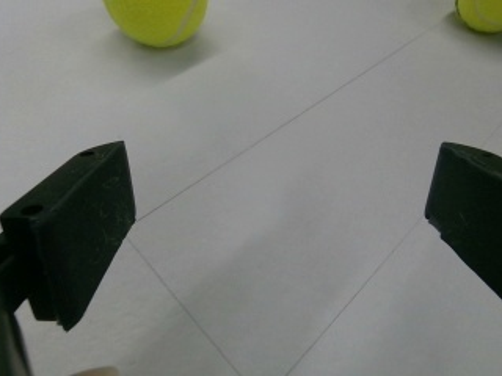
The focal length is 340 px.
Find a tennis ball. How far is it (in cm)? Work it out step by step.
Location: (157, 22)
Endpoints: (115, 23), (200, 23)
Span in pixels = 200 - 115 = 85 px
Physical span ≈ 5.2 cm
Distance = focal length · physical span / span in pixels = 340 · 5.2 / 85 = 20.8 cm
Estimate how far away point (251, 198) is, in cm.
17.3
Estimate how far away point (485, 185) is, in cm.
7.7
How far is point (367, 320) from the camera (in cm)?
14.5
